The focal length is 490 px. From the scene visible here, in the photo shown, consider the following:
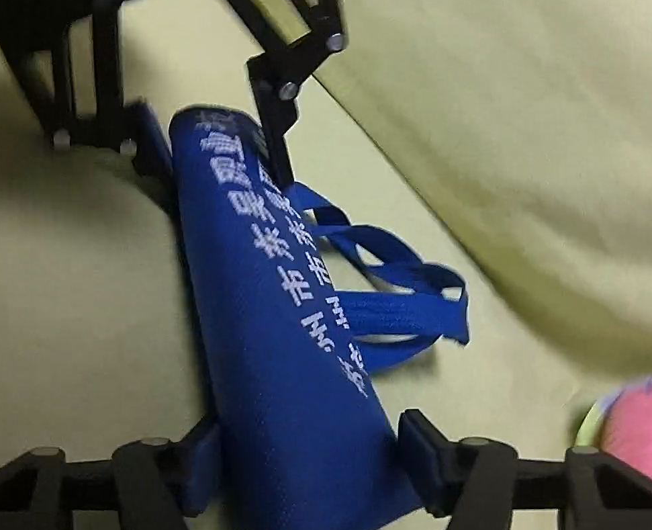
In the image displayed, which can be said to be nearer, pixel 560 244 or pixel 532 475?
pixel 532 475

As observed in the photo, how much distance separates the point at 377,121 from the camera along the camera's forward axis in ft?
1.88

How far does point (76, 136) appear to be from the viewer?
0.17m

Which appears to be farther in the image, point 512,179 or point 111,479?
point 512,179

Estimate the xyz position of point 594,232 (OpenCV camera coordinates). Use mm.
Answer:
(303, -40, 504)

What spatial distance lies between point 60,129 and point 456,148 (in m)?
0.46

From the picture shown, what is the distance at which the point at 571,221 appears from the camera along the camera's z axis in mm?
511

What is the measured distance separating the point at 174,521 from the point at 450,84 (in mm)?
547

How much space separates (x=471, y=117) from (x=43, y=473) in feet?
1.77

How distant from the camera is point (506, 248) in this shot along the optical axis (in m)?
0.56

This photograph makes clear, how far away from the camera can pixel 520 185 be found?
522mm

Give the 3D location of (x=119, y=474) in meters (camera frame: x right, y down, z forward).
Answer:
(-0.036, 0.036, 0.076)

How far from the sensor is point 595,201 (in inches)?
19.41

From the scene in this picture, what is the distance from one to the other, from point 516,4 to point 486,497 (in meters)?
0.56

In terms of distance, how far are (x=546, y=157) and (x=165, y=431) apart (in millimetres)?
494

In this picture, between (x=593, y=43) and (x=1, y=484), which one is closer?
(x=1, y=484)

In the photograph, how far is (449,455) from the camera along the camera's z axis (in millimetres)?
95

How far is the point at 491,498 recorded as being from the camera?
0.07 m

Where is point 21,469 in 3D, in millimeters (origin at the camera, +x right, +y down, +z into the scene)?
(-55, 36, 71)

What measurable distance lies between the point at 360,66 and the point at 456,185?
182 millimetres

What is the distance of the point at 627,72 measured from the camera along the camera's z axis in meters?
0.45
